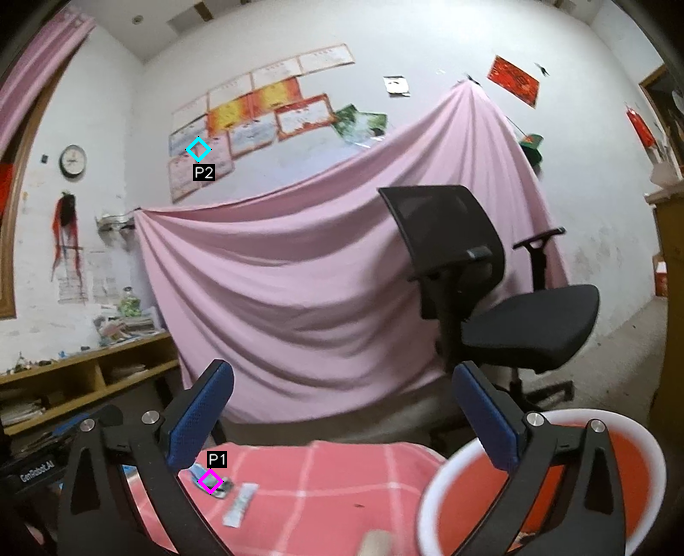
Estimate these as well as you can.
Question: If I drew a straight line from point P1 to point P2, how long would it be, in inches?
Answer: ~57 inches

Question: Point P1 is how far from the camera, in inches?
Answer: ~10 inches

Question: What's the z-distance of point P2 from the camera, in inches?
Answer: ~44 inches

